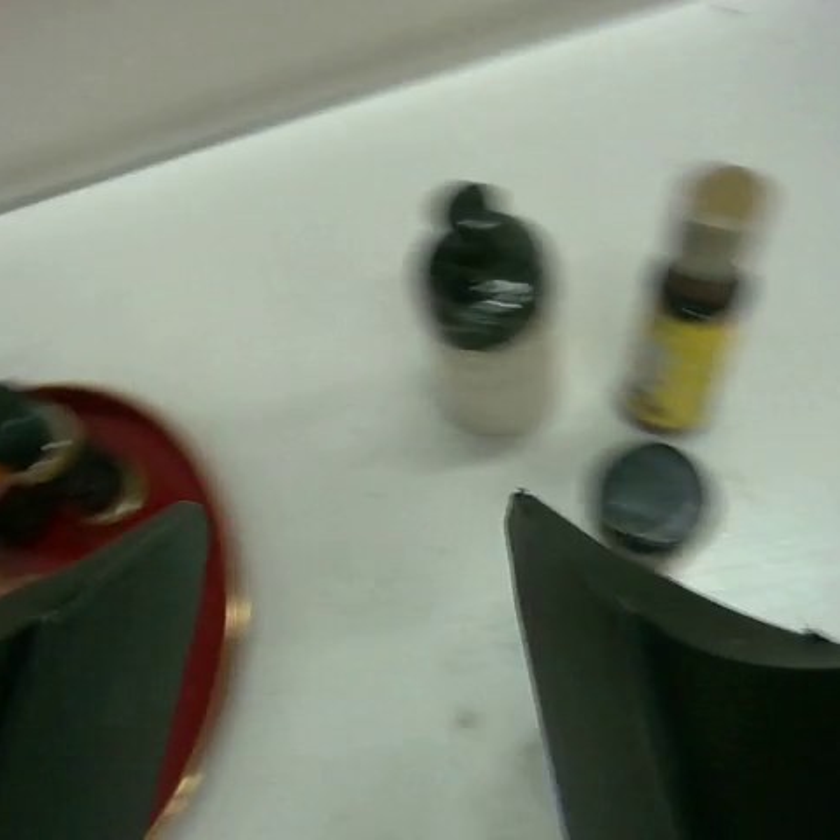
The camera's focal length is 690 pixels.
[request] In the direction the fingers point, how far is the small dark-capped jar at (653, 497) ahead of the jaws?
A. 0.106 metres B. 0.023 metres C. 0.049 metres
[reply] C.
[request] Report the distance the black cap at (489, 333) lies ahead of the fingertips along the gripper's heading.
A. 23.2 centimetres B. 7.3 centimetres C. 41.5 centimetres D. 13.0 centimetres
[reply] D.
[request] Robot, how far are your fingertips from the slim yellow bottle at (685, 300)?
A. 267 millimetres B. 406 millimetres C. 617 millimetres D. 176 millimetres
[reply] D.
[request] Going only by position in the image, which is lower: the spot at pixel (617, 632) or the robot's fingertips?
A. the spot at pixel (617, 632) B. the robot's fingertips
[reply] A.
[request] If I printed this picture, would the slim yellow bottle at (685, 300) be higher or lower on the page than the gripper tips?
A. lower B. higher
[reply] B.
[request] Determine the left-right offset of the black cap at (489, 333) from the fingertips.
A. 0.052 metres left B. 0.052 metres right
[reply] B.
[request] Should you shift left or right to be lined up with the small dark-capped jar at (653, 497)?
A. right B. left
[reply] A.
